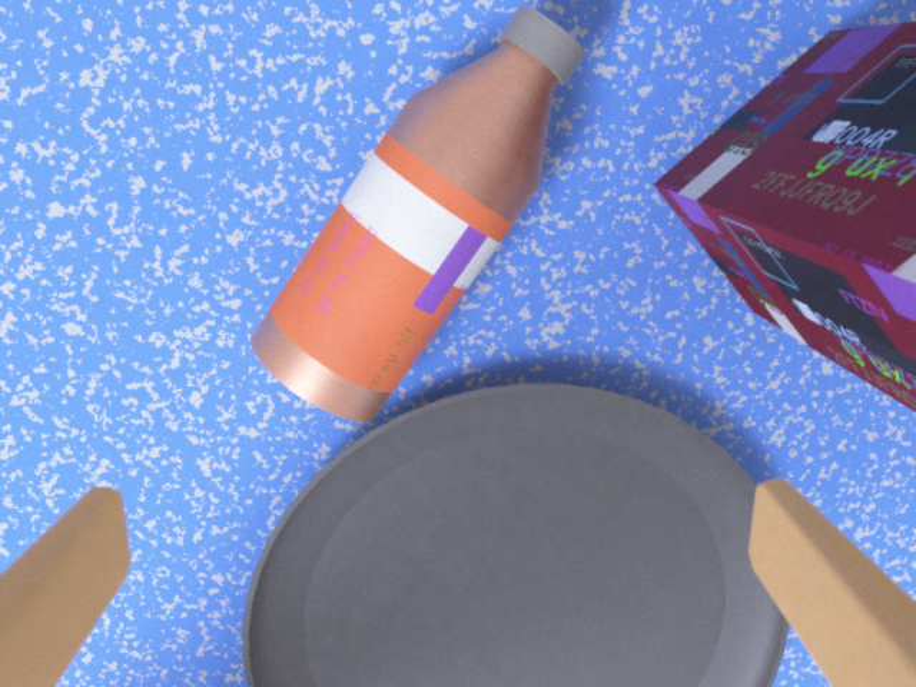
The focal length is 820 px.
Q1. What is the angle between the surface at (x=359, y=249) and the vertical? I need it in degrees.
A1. 58

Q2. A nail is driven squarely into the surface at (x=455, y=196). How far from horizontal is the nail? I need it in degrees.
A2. 88

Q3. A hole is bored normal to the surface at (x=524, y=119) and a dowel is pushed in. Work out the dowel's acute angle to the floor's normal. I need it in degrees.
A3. 34

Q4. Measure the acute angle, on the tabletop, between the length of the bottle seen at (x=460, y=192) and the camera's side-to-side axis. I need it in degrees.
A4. 55

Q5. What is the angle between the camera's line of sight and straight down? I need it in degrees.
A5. 18

